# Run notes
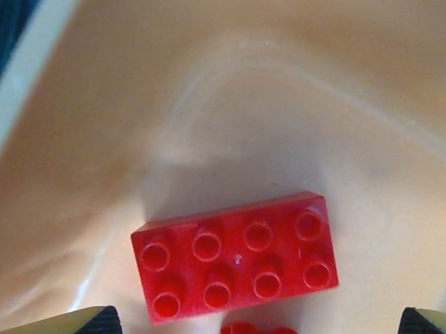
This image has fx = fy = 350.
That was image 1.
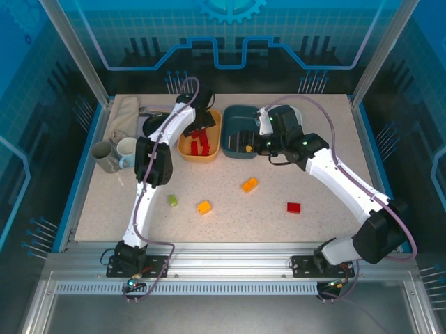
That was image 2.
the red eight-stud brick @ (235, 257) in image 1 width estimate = 3.2 cm
